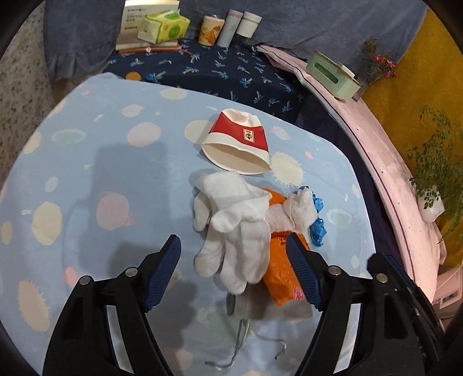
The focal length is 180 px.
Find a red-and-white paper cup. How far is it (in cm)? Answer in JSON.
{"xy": [235, 144], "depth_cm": 19.9}
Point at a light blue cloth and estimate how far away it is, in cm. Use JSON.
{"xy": [79, 165], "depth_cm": 15.9}
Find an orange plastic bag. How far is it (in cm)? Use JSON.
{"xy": [282, 282], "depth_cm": 13.5}
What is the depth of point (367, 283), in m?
0.062
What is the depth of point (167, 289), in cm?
13.5
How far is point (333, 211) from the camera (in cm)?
25.8
